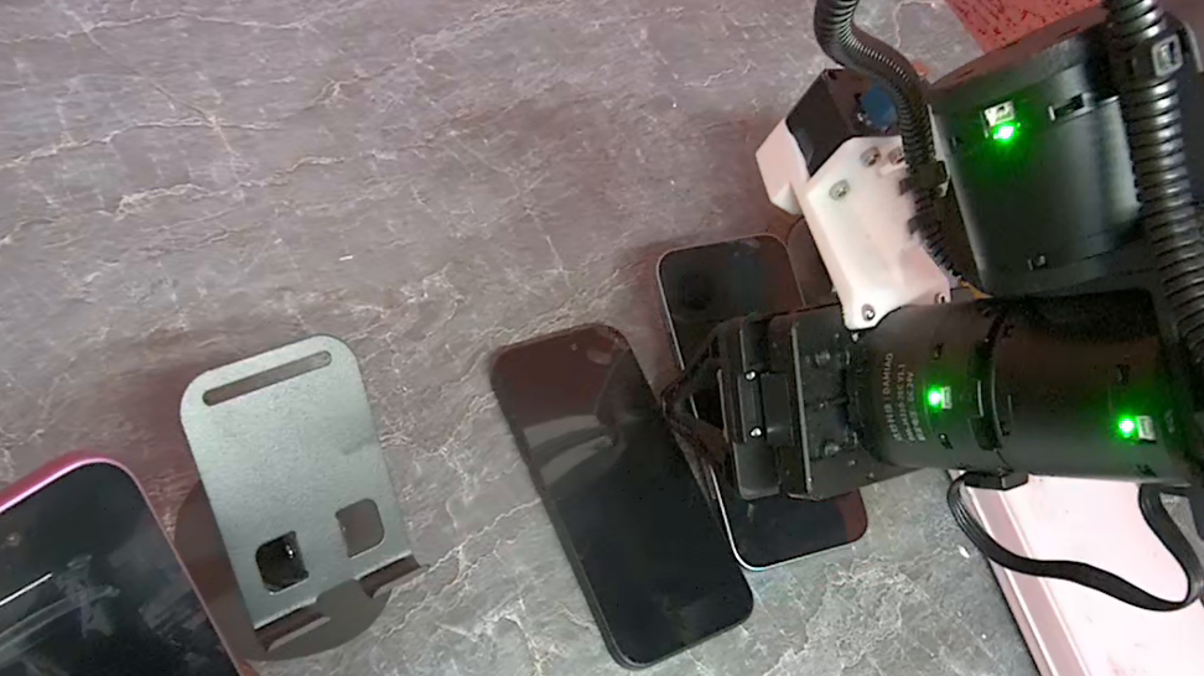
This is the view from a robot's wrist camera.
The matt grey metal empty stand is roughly 0.056 m across.
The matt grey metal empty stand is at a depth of 0.265 m.
